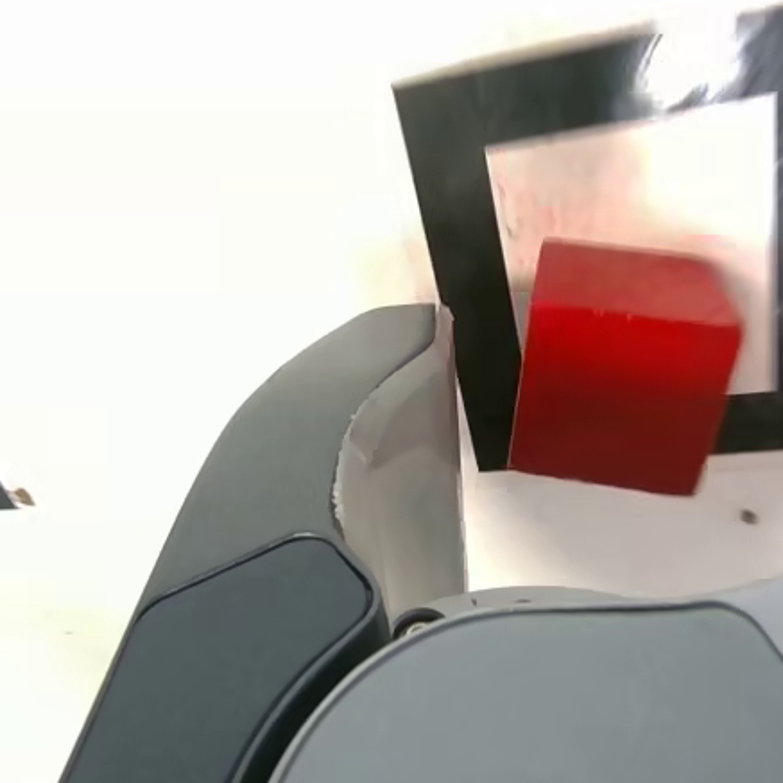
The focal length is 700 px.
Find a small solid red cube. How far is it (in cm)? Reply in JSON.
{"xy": [624, 364], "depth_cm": 13.7}
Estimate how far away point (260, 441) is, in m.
0.087
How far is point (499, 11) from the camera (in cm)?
14.7
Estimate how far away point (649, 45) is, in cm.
14.5
